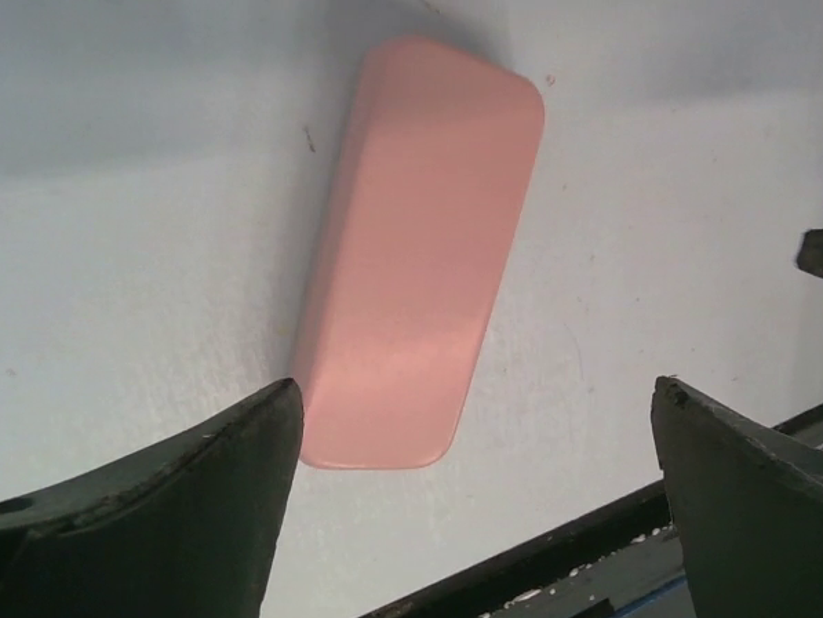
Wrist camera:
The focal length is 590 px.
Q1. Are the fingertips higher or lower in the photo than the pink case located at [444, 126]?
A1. Lower

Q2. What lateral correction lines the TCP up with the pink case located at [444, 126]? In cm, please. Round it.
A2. Left: 1 cm

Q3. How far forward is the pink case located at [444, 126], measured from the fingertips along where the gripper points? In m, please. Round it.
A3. Approximately 0.10 m

